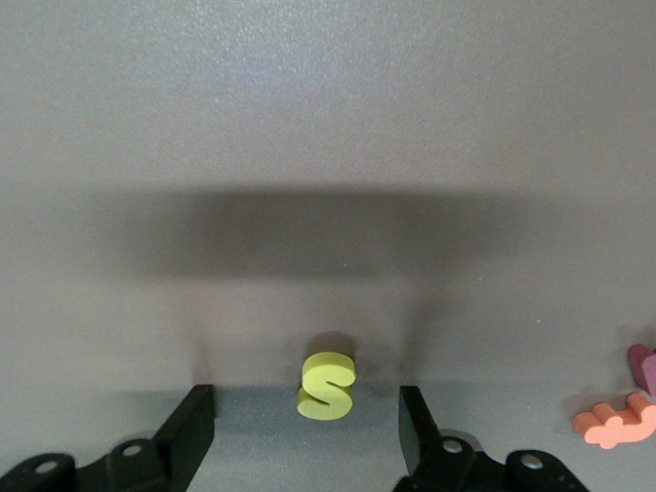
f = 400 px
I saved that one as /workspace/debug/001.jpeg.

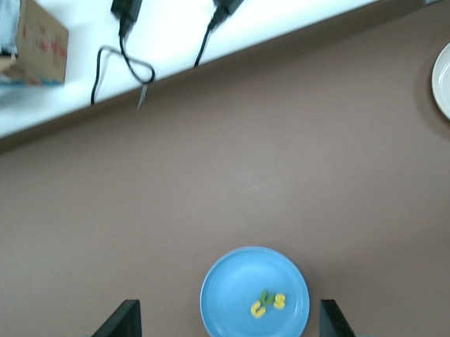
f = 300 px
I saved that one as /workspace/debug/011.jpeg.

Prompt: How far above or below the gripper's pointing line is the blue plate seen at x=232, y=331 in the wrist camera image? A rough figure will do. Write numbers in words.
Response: two hundred thirty-one millimetres down

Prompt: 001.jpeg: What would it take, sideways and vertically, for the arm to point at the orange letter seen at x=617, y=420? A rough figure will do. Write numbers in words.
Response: one hundred twenty-four millimetres to the right; five millimetres down

